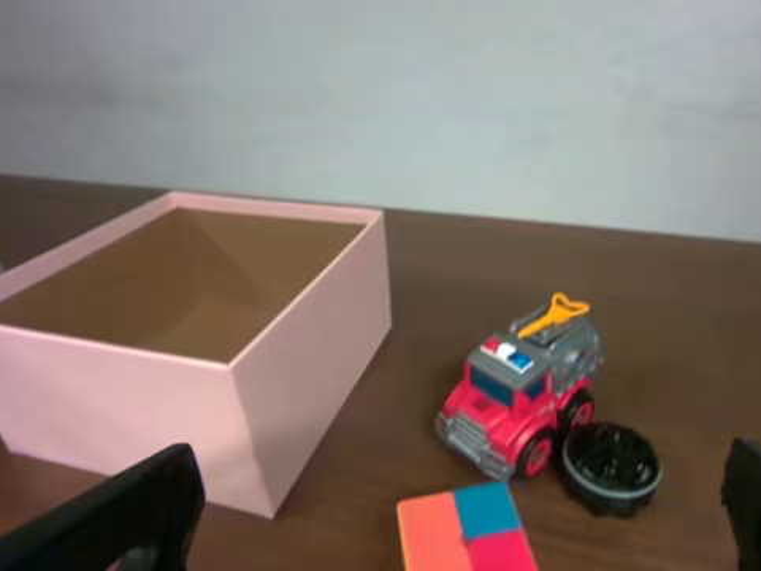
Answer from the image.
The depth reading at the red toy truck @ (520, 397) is 27.0 centimeters.
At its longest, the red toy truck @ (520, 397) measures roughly 10.7 centimeters.
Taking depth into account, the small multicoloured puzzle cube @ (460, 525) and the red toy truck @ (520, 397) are 7.7 centimeters apart.
